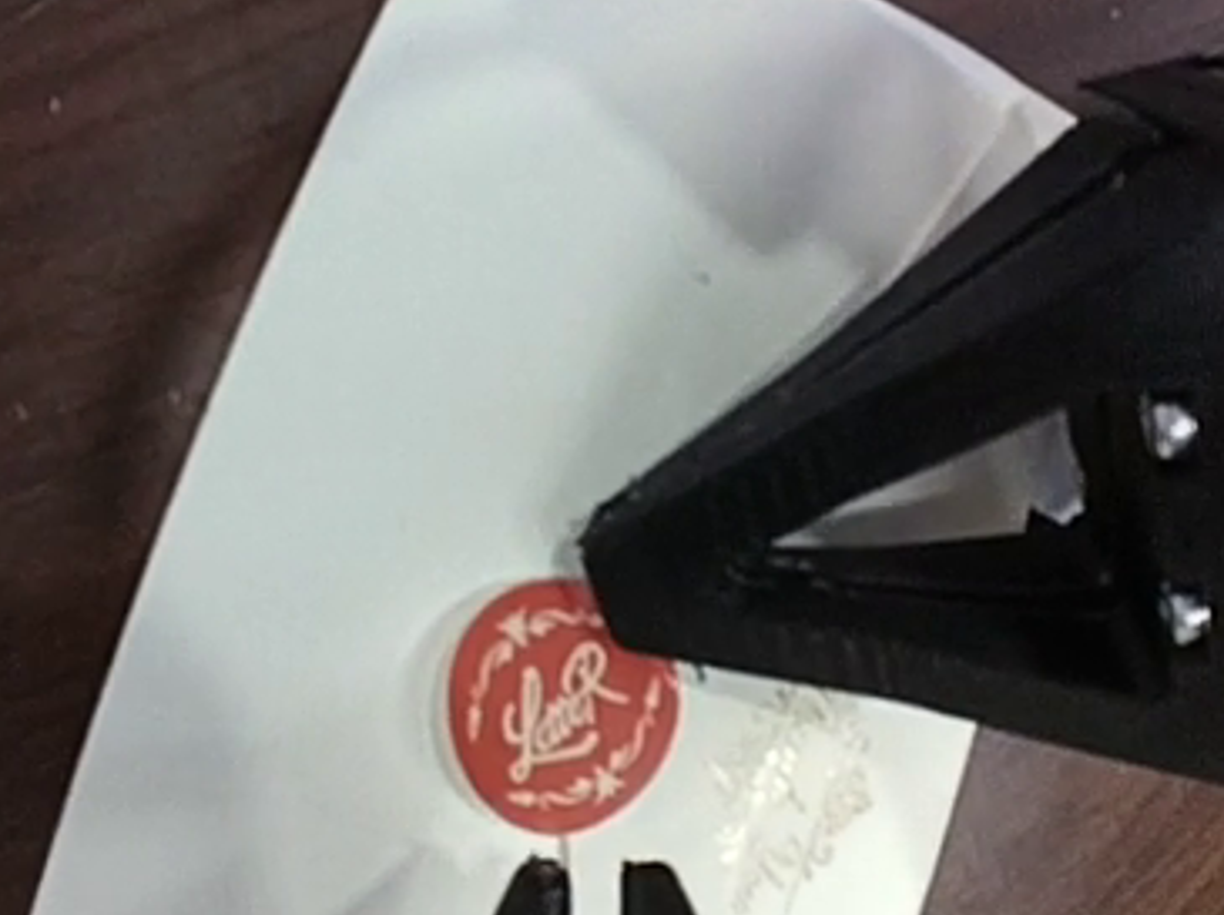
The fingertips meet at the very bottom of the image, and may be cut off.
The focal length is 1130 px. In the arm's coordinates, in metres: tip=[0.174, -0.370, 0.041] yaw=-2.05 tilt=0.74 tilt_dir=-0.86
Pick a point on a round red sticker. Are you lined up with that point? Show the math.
Round red sticker: pixel (561, 712)
Going straight down, the gripper lands at: (508, 843)
Gap right in the picture: about 0.006 m
Gap up in the picture: about 0.016 m
Picture right, in the arm's axes = (cos(yaw), sin(yaw)) = (cos(-2.05), sin(-2.05)) = (-0.461, -0.887)
Picture up, in the arm's axes = (-sin(yaw), cos(yaw)) = (0.887, -0.461)
Move = gap right * picture right + gap up * picture up = 0.006 * (-0.461, -0.887) + 0.016 * (0.887, -0.461) = (0.011, -0.013) m
Goal = tip + move = (0.174, -0.370) + (0.011, -0.013) = (0.185, -0.383) m
Distance to move = sqrt(0.011^2 + (-0.013)^2) = 0.017 m
Lined up (within 0.02 m)? 0.017 < 0.02, so yes
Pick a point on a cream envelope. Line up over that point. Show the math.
Cream envelope: pixel (628, 155)
Going straight down, the gripper lands at: (508, 843)
Gap right in the picture: about 0.014 m
Gap up in the picture: about 0.086 m
Picture right, in the arm's axes = (cos(yaw), sin(yaw)) = (cos(-2.05), sin(-2.05)) = (-0.461, -0.887)
Picture up, in the arm's axes = (-sin(yaw), cos(yaw)) = (0.887, -0.461)
Move = gap right * picture right + gap up * picture up = 0.014 * (-0.461, -0.887) + 0.086 * (0.887, -0.461) = (0.070, -0.052) m
Goal = tip + move = (0.174, -0.370) + (0.070, -0.052) = (0.244, -0.422) m
Distance to move = sqrt(0.070^2 + (-0.052)^2) = 0.087 m
Already lined up (within 0.02 m)? 0.087 >= 0.02, so no
